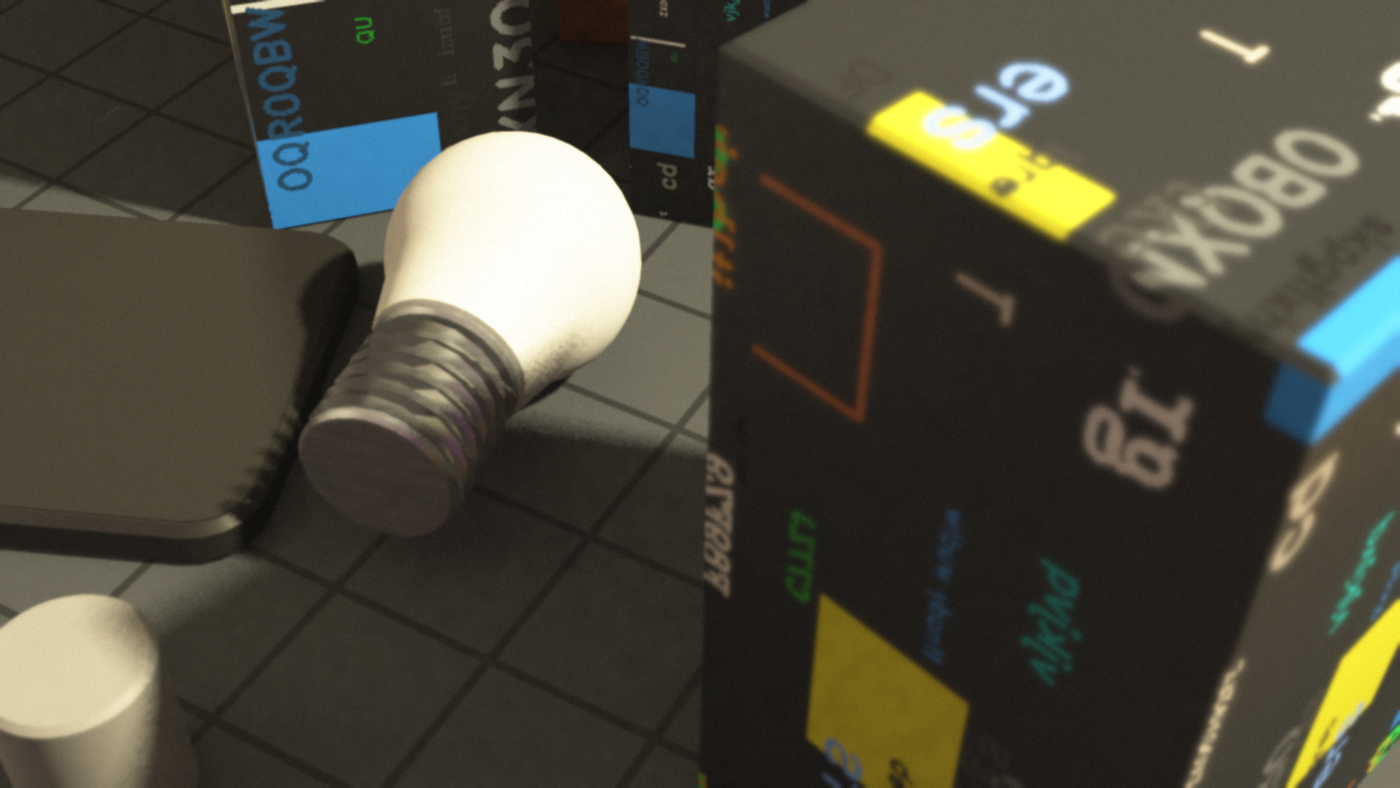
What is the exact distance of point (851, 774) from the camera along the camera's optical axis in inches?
7.74

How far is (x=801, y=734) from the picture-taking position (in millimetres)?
201

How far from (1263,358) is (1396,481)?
0.037m

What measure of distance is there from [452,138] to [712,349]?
160mm

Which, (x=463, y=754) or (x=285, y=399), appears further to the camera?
(x=285, y=399)

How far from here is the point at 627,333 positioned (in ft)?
0.996

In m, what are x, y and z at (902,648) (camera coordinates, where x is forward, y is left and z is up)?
(0.176, -0.021, -0.026)

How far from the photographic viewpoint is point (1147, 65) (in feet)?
0.488

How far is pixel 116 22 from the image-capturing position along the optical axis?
37.8 cm

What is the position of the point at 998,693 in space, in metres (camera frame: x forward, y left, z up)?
(0.167, -0.029, -0.029)

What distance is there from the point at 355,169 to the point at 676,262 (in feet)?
0.206

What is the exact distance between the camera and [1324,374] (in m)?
0.120

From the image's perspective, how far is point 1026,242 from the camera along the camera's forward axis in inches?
5.30

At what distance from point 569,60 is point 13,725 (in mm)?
206

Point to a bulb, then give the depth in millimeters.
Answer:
(471,324), 255 millimeters

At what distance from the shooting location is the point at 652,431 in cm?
28.5

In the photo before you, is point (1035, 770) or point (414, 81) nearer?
point (1035, 770)

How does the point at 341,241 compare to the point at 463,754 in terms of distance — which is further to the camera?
the point at 341,241
